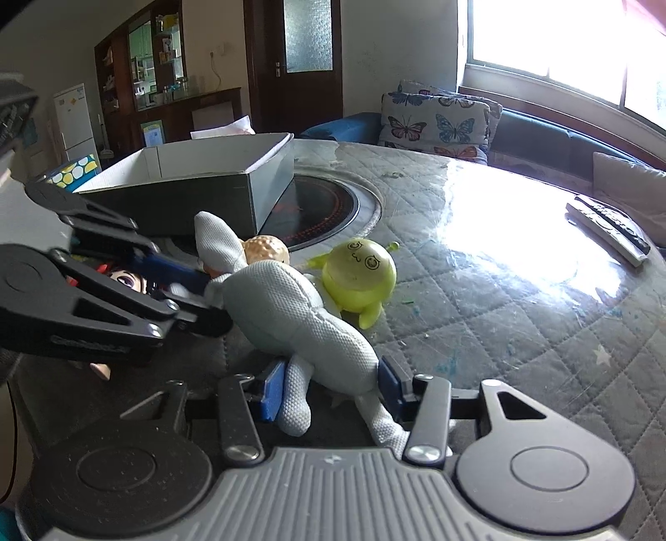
the brown knobbly toy at 267,250 observed depth:
21.6 centimeters
the quilted worktop at 500,300 depth value:
22.6 centimeters
range the brown knobbly toy at 267,250 to the quilted worktop at 500,300:
18.8 centimeters
larger camera distance the white plush toy at 291,316 or the open grey box at 200,196:
the open grey box
distance from the open grey box at 200,196 to the white plush toy at 291,316:
21.2 centimeters
